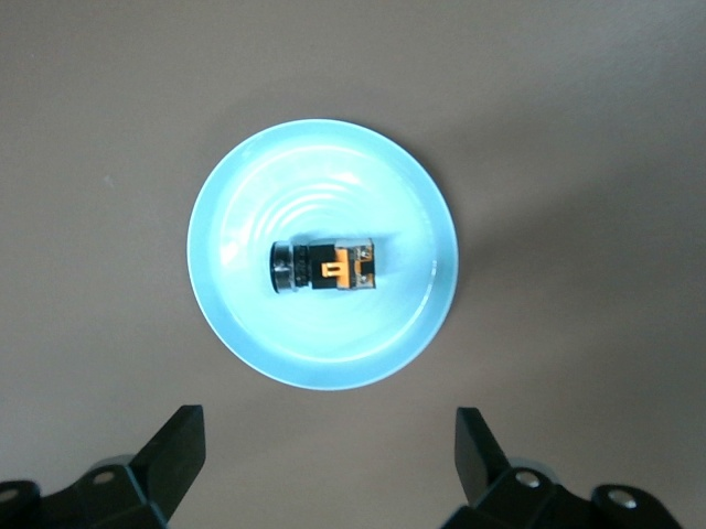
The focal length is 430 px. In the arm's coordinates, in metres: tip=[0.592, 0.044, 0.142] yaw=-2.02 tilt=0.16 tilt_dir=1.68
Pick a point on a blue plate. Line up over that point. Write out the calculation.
Blue plate: at (305, 181)
Going straight down, the gripper lands at: (369, 322)
Gap right in the picture ≈ -0.041 m
Gap up in the picture ≈ 0.099 m
Picture right, in the arm's axes = (cos(yaw), sin(yaw)) = (cos(-2.02), sin(-2.02)) = (-0.434, -0.901)
Picture up, in the arm's axes = (-sin(yaw), cos(yaw)) = (0.901, -0.434)
Move = gap right · picture right + gap up · picture up = -0.041 · (-0.434, -0.901) + 0.099 · (0.901, -0.434) = (0.107, -0.006) m
Goal = tip + move = (0.592, 0.044) + (0.107, -0.006) = (0.699, 0.038) m
Distance to move = √(0.107² + (-0.006)²) = 0.107 m
Lined up before moving (within 0.02 m)? 0.107 ≥ 0.02, so no
